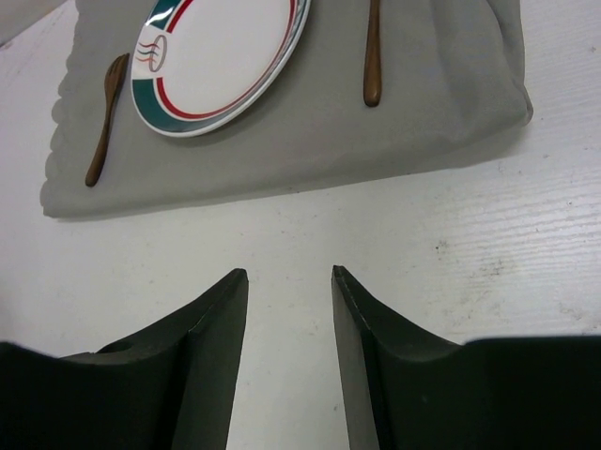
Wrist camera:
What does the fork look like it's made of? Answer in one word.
Wood

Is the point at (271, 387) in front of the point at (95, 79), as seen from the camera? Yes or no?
yes

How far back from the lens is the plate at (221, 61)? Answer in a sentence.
By my estimate, the plate at (221, 61) is 32.4 cm from the camera.

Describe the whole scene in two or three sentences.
A grey cloth with a scalloped left edge lies on a white surface. On it are a white dish with a red and green rim, a brown fork to its left, and a brown handle to the right that runs out of view. Two dark gripper fingers reach in from the bottom of the photo.

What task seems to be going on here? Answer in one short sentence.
The gripper seems to be setting or clearing a place at a table.

